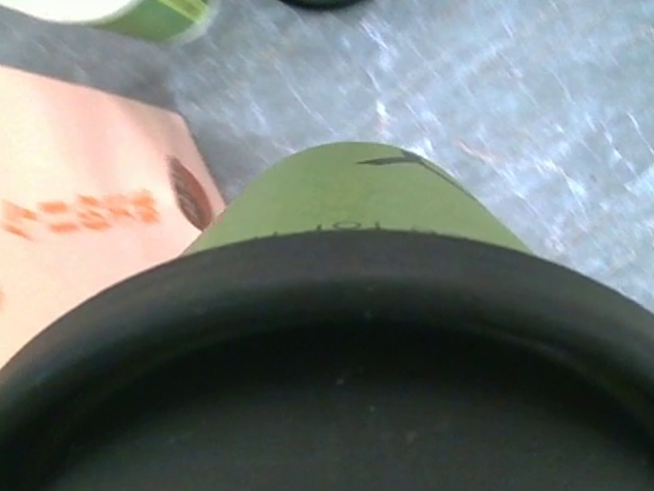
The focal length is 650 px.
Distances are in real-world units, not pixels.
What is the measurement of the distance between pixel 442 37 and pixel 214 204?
154 mm

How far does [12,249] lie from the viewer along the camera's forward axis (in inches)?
8.34

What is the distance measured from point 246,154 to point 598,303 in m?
0.339

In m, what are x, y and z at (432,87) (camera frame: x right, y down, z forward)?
(0.058, -0.086, 0.355)

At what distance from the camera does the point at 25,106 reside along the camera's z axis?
0.826ft

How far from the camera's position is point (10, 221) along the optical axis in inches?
8.55

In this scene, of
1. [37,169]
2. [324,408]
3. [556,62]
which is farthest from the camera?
[556,62]

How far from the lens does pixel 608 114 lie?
339 millimetres

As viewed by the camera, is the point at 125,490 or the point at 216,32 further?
the point at 216,32

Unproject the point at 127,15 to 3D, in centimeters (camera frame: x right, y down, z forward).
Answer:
(-8.7, -10.1, 29.5)

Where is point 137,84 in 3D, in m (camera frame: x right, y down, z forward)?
(-0.109, -0.093, 0.387)

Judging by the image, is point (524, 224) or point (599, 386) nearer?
point (599, 386)

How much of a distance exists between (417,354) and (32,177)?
0.217 m

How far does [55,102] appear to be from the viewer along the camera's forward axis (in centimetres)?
26.9

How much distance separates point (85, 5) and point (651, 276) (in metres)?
0.303

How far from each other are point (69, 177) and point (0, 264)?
6.0 centimetres

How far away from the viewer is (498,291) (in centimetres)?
5.0

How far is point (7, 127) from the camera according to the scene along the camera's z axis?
23.7 cm

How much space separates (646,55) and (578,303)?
13.16 inches

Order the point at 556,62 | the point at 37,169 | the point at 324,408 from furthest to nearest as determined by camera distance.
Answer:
1. the point at 556,62
2. the point at 37,169
3. the point at 324,408

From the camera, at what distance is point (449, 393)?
4.8 centimetres

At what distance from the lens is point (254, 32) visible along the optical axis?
371 millimetres
